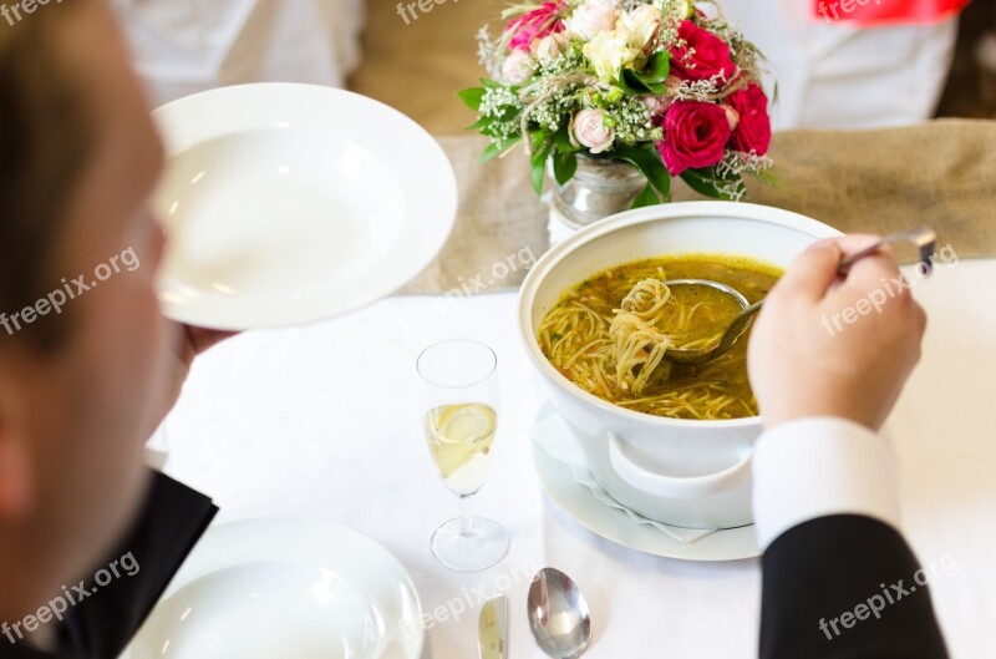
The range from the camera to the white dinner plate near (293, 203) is one hundred eleven centimetres.
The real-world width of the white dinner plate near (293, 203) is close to twenty-one centimetres.
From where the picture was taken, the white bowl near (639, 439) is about one hundred two centimetres away.
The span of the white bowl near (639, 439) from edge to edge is twenty-one centimetres.
